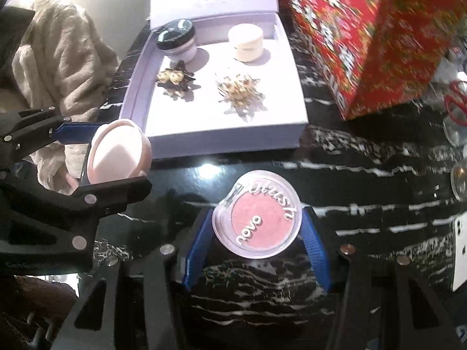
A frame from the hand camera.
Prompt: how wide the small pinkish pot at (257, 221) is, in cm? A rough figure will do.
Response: 5

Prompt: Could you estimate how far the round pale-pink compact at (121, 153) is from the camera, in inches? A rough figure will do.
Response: 5

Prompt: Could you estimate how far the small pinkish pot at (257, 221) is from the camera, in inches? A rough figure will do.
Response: 5

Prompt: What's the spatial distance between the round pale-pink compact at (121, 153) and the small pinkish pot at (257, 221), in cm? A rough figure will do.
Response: 11

